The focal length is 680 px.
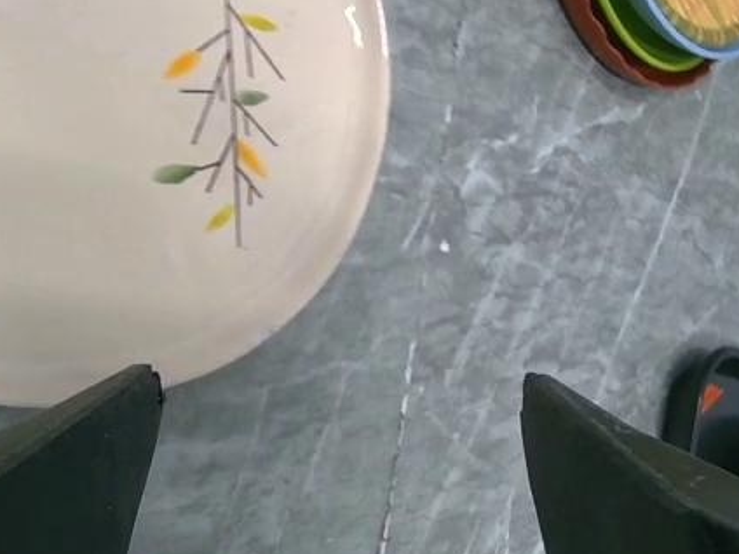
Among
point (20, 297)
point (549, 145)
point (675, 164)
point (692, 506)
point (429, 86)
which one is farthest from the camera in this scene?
point (675, 164)

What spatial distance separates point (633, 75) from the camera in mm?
347

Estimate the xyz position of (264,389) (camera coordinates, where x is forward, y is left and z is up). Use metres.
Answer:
(0.242, 0.038, -0.040)

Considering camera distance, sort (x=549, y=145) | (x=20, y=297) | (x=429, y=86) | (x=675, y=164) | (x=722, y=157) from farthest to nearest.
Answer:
(x=722, y=157) > (x=675, y=164) > (x=549, y=145) > (x=429, y=86) > (x=20, y=297)

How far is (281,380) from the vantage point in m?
0.246

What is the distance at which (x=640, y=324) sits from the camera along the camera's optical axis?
38.8 centimetres

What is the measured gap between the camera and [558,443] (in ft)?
0.392

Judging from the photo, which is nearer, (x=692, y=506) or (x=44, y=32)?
(x=692, y=506)

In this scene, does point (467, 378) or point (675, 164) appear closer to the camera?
point (467, 378)

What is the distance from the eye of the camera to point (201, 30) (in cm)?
21.6

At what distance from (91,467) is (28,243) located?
0.331 feet

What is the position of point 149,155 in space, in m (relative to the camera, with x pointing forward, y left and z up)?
(0.206, 0.066, 0.036)

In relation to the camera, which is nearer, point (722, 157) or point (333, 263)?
point (333, 263)

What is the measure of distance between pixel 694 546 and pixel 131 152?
0.182 metres

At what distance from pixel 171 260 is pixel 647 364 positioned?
29.4 cm

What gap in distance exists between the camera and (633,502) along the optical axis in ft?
0.280

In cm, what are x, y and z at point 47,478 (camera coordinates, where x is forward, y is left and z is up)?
(9.7, 4.6, -2.9)

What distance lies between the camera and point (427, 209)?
0.287 meters

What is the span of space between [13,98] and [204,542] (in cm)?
15.2

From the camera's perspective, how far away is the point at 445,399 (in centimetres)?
29.6

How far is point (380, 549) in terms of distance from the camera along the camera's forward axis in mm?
277

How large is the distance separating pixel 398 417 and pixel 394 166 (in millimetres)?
102

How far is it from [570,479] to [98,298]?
0.475 ft
